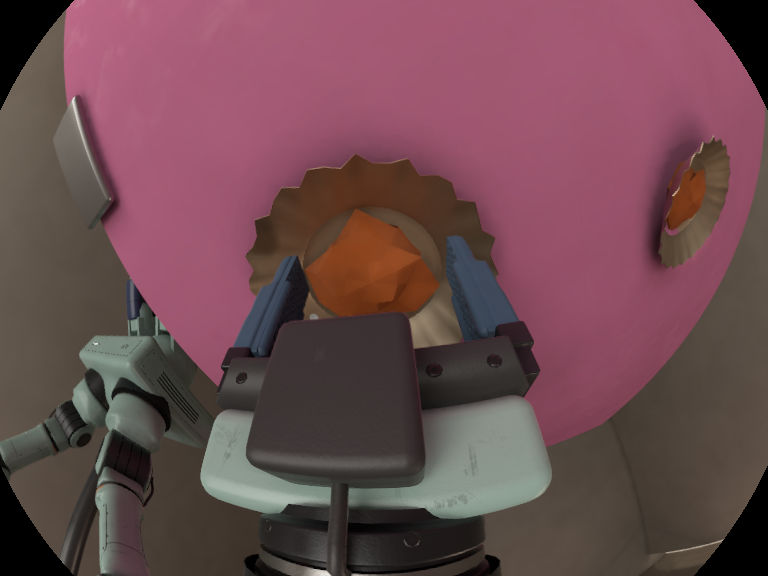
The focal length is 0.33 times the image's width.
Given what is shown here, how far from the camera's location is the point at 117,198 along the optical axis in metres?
0.14

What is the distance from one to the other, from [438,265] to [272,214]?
130 millimetres

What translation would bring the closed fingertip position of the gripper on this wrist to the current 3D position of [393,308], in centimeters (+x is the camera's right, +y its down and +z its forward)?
(1.5, 3.3, 6.1)

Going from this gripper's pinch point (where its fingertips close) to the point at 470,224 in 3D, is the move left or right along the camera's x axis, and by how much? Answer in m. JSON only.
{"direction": "right", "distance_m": 0.064}

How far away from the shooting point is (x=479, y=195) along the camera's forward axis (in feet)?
0.55

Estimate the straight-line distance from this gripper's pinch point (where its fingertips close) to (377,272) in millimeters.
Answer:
35

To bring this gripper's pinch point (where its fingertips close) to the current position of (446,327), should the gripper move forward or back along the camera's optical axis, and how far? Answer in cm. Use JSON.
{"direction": "forward", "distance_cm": 5.9}

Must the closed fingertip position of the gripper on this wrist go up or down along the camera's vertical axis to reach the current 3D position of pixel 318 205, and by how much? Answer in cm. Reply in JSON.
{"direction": "up", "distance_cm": 4.0}

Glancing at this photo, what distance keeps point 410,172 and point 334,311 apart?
13.5cm

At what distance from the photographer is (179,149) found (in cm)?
13.1

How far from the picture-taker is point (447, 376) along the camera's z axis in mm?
65

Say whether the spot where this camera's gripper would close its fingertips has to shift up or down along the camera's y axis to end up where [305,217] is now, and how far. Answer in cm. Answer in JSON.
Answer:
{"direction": "up", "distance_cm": 3.4}

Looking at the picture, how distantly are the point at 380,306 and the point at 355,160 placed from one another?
0.12 metres

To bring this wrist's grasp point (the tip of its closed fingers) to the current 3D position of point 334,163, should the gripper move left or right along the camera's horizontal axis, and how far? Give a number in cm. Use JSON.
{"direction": "left", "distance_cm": 2.6}

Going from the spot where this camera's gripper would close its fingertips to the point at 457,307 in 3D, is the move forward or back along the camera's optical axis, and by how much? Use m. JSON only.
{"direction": "back", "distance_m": 0.027}

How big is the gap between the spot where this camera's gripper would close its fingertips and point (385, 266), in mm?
33

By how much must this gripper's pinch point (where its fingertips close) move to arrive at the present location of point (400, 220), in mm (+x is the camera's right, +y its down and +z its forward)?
(19, -34, 23)

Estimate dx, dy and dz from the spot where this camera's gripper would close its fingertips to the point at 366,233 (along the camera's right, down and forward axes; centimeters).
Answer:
(-0.6, -2.4, 2.0)

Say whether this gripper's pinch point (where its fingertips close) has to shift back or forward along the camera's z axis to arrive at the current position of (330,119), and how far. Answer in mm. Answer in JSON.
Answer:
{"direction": "back", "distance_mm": 23}

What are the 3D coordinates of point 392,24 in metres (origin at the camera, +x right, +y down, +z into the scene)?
(0.005, -0.158, 0.094)
